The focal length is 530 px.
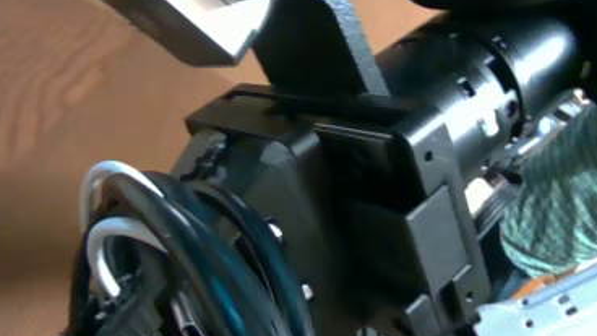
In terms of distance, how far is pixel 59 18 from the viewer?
0.769 m

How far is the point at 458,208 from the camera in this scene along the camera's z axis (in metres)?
0.133

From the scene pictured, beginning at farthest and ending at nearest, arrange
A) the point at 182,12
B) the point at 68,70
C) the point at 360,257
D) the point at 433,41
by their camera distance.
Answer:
1. the point at 68,70
2. the point at 433,41
3. the point at 360,257
4. the point at 182,12

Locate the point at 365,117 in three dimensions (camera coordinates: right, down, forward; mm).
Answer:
(17, -13, 135)

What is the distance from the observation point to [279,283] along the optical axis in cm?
9.2

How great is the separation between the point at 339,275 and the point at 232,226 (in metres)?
0.052

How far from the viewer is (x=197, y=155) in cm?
15.4

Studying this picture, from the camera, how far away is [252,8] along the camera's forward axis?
0.430ft

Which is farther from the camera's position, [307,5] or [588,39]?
[588,39]

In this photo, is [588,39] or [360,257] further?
[588,39]

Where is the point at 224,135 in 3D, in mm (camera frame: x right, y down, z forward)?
(-21, -9, 154)

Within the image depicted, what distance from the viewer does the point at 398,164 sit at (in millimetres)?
126

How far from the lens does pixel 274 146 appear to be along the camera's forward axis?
0.446 ft

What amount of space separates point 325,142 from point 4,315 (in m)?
0.367

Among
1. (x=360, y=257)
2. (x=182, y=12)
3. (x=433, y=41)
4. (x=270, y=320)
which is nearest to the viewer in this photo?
(x=270, y=320)

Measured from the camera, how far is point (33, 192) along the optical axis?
19.77 inches

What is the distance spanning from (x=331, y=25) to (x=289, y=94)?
0.028 m

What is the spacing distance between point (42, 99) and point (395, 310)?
0.582 metres

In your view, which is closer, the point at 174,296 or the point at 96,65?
the point at 174,296

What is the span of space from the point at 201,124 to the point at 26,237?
0.365m

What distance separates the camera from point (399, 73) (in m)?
0.167

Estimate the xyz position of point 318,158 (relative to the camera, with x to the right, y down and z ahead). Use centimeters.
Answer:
(0.5, -0.2, 13.9)

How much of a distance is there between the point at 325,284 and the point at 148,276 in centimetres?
4.8
